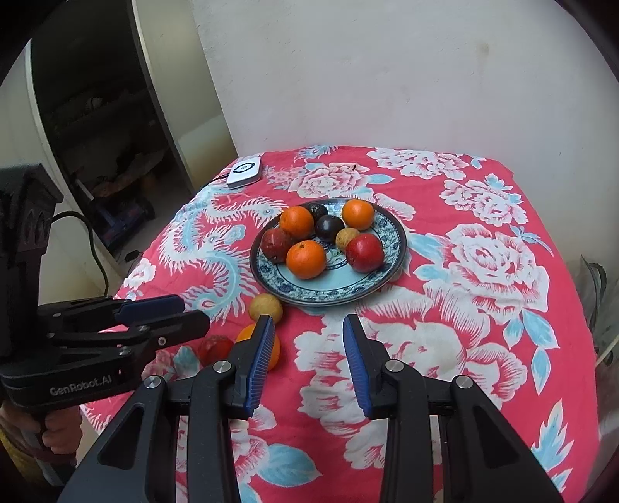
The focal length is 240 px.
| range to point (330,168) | 36.4 centimeters |
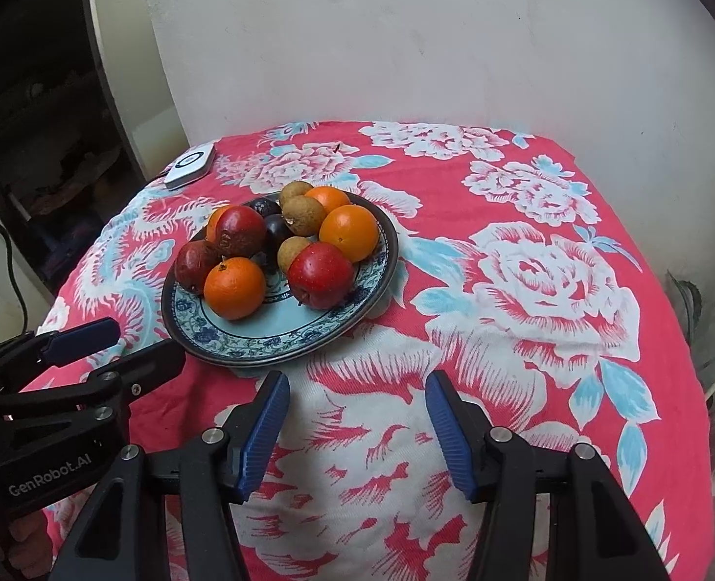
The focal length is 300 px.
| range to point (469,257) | 17.3 centimeters |
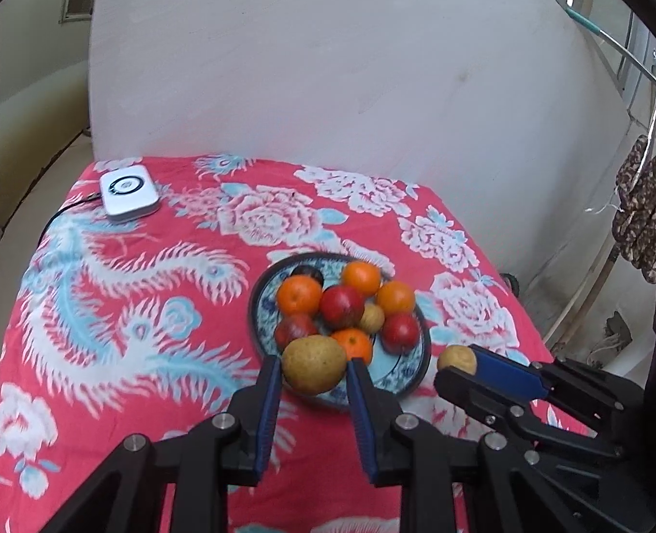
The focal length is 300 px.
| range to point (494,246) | 72.5 centimeters |
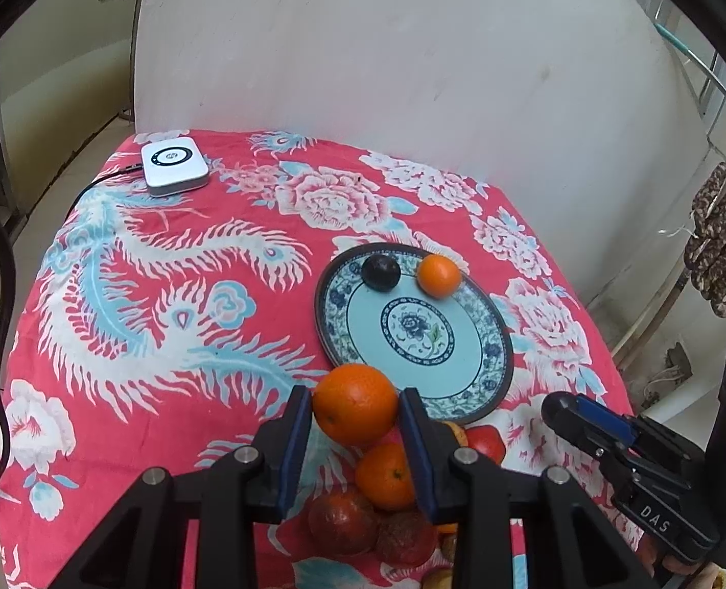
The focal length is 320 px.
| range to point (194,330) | 16.1 centimeters |
